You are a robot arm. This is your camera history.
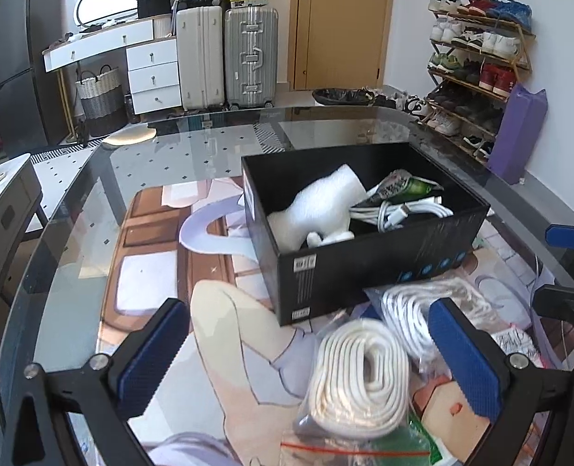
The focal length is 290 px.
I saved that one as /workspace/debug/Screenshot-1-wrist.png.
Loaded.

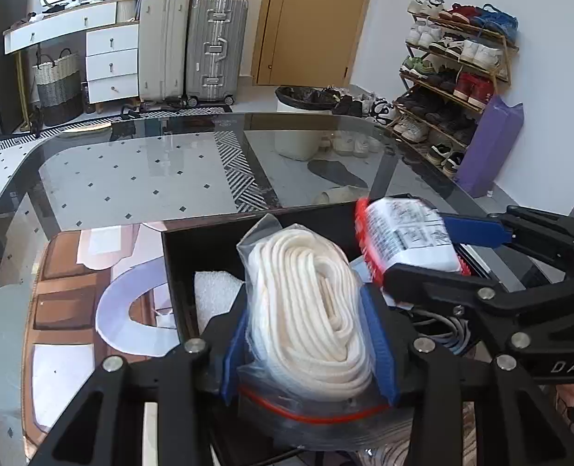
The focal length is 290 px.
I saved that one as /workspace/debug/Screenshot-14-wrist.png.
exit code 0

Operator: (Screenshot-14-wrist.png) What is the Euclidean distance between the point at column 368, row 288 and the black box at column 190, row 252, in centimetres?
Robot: 9.5 cm
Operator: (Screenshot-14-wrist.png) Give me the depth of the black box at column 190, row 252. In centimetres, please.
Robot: 15.0 cm
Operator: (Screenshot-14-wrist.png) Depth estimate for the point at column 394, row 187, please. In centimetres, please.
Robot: 36.6 cm
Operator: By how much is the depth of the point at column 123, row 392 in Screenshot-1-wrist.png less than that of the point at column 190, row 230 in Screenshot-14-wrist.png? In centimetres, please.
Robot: 8.5 cm
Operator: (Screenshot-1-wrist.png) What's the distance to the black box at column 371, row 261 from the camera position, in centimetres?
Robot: 17.5 cm
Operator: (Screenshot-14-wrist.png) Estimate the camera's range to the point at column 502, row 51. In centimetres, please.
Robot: 89.0 cm
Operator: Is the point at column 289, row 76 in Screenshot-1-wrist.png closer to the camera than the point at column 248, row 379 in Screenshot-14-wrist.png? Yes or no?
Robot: No
